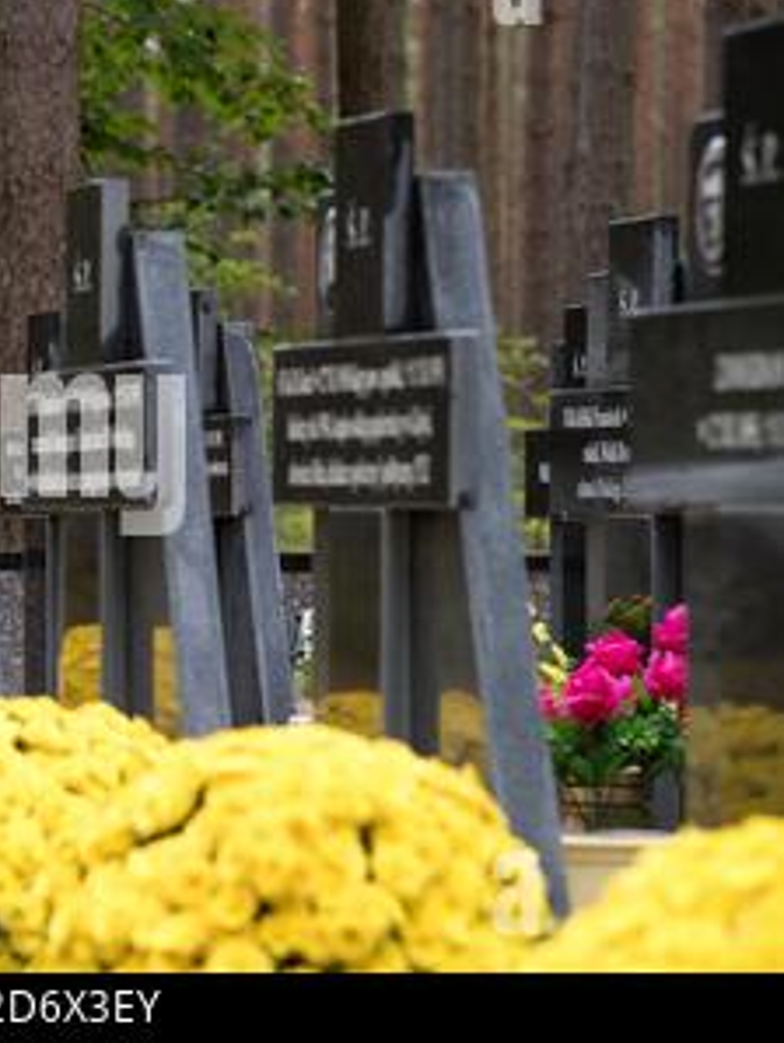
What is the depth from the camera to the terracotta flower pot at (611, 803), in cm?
1060.9
